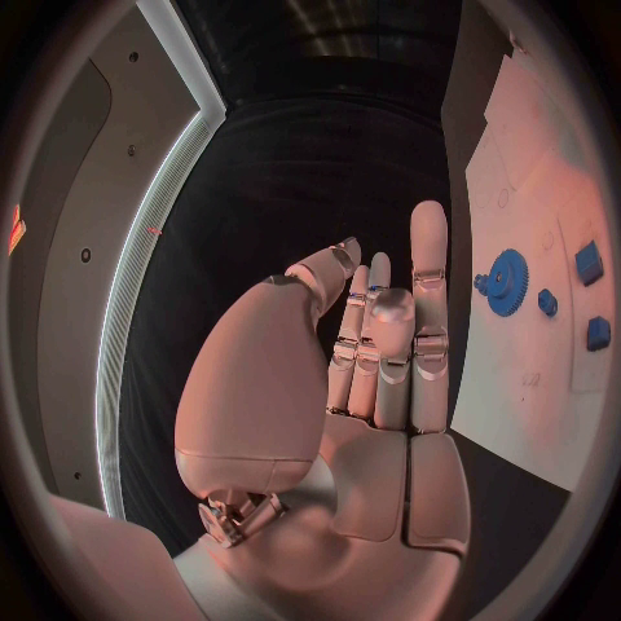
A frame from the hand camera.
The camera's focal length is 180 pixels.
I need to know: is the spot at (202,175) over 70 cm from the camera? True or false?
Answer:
True.
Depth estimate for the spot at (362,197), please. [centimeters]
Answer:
57.1 cm.
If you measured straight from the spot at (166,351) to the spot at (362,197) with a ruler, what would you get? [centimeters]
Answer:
104.7 cm.
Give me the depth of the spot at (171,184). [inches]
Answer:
33.6 in.
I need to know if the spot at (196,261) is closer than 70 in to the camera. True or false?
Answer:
True.
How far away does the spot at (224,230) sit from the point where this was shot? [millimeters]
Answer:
707 mm.
